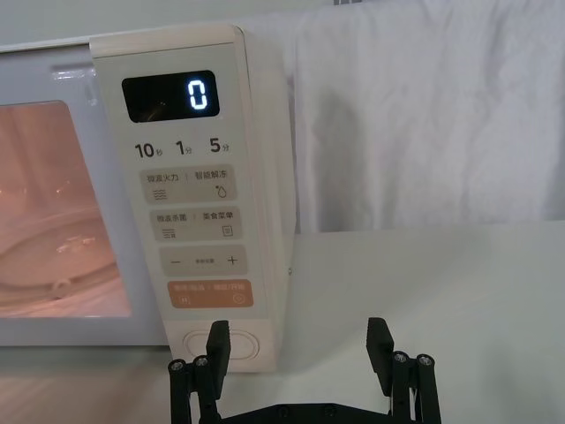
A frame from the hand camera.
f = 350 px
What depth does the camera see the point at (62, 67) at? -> 189 mm.
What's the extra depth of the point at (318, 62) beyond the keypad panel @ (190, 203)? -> Roughly 280 mm.
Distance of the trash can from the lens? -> I don't see the trash can anywhere in the frame.
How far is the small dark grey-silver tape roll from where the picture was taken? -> No small dark grey-silver tape roll in view, so I can't say.
